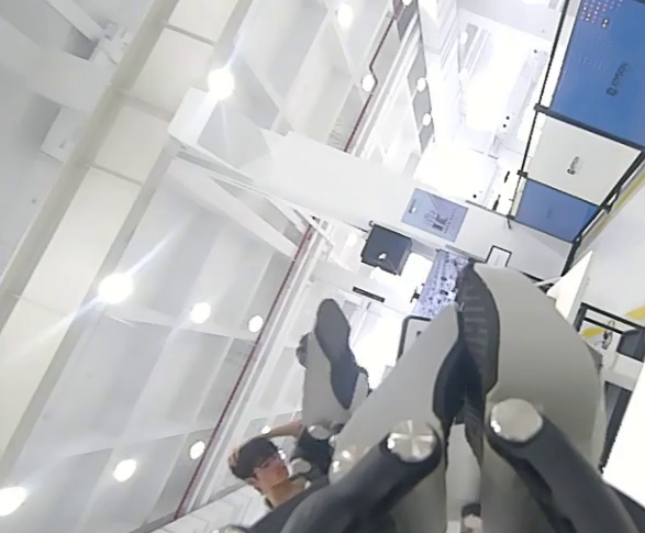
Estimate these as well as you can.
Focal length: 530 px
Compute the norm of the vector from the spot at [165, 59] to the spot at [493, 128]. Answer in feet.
11.9

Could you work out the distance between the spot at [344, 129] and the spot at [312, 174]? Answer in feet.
5.7

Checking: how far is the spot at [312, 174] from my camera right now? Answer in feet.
16.0

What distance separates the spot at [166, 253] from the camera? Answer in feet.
16.4

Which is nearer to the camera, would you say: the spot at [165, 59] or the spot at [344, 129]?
spot at [165, 59]

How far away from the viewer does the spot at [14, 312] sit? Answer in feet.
12.7

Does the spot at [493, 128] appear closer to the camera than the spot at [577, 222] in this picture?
nope

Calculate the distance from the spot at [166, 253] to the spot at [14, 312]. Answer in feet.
4.4

